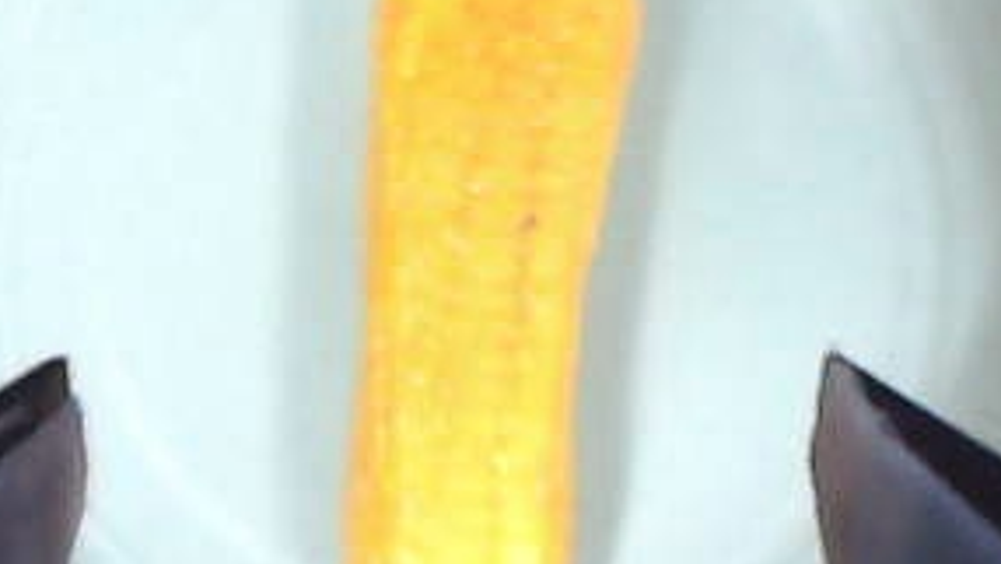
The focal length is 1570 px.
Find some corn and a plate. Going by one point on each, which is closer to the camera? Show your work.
Corn: at (491, 313), depth ≈ 21.9 cm
Plate: at (8, 103), depth ≈ 25.4 cm
Depths: 21.9 < 25.4
Answer: corn
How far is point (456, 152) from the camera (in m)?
0.220
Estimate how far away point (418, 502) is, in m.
0.221
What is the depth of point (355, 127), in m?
0.256
